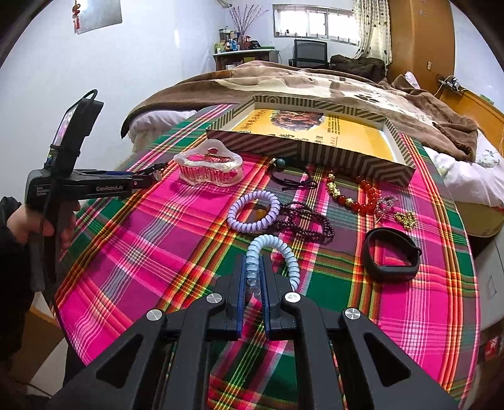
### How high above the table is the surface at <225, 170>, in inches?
1.0 inches

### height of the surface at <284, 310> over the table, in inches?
2.8 inches

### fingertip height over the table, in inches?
1.2 inches

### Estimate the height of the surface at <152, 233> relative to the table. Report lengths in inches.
0.0 inches

